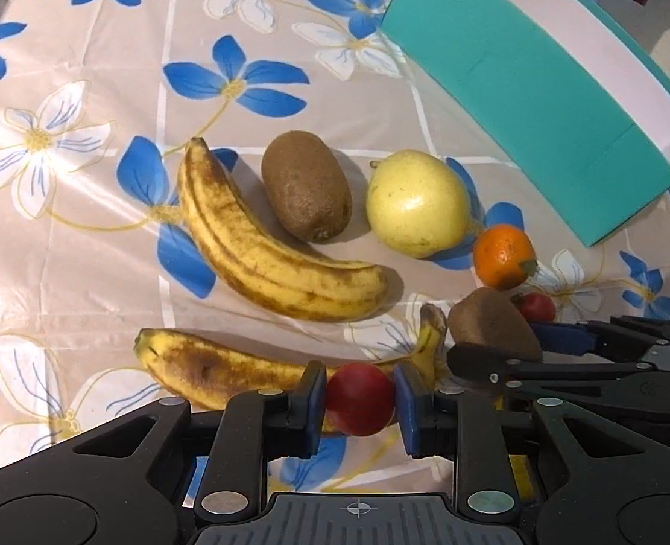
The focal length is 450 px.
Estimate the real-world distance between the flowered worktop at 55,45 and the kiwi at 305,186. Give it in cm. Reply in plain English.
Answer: The estimated distance from the kiwi at 305,186 to the flowered worktop at 55,45 is 24.8 cm.
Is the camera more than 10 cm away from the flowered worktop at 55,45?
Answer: Yep.
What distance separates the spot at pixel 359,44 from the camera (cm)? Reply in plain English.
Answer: The photo places the spot at pixel 359,44 at a depth of 36.4 cm.
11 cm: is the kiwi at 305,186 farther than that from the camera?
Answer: Yep.
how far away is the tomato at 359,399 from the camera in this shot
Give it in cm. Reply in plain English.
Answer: Measured from the camera, the tomato at 359,399 is 13.2 cm away.
